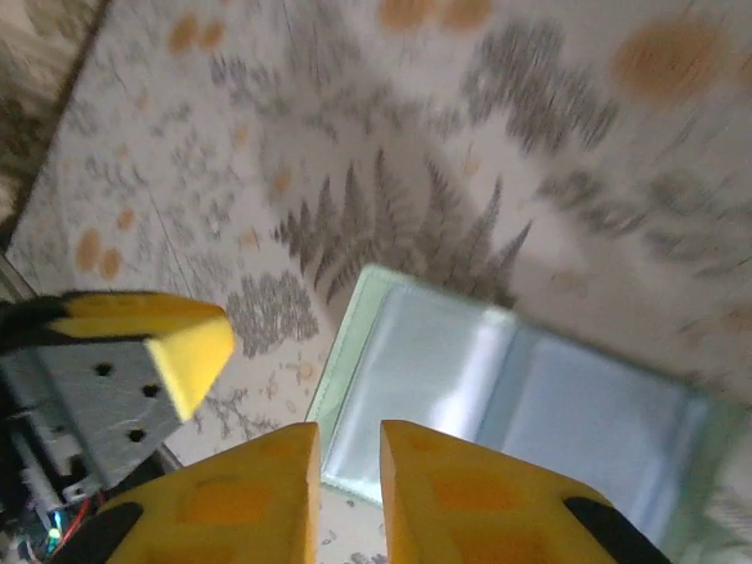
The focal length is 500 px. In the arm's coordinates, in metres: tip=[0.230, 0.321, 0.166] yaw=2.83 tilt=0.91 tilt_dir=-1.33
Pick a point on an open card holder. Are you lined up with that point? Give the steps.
Open card holder: pixel (509, 395)
Where the gripper would land if it went straight down: (541, 421)
Offset right in the picture ≈ -0.012 m
Offset up in the picture ≈ 0.011 m
Picture right, in the arm's axes = (cos(yaw), sin(yaw)) = (cos(2.83), sin(2.83)) = (-0.952, 0.307)
Picture up, in the arm's axes = (-sin(yaw), cos(yaw)) = (-0.307, -0.952)
Move = offset right × picture right + offset up × picture up = -0.012 × (-0.952, 0.307) + 0.011 × (-0.307, -0.952) = (0.008, -0.014) m
Goal = tip + move = (0.230, 0.321) + (0.008, -0.014) = (0.238, 0.307) m
Distance to move = √(0.008² + (-0.014)²) = 0.016 m
Lined up (within 0.02 m)? 0.016 < 0.02, so yes
